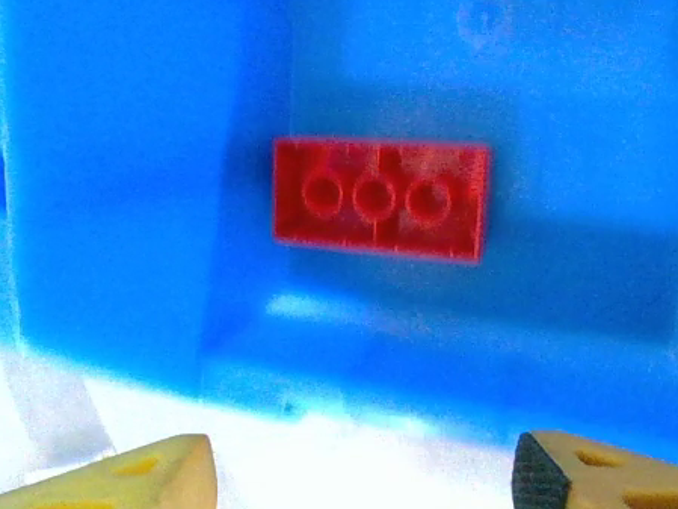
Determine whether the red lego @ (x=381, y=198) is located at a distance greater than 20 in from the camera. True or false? false
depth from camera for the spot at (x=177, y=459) About 8.1 cm.
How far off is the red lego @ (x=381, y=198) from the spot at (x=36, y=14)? Roughly 10.0 cm.
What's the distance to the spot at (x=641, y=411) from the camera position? Roughly 14.3 cm.
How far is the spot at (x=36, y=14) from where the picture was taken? 10.5 cm.
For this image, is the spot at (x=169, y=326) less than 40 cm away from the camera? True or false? true
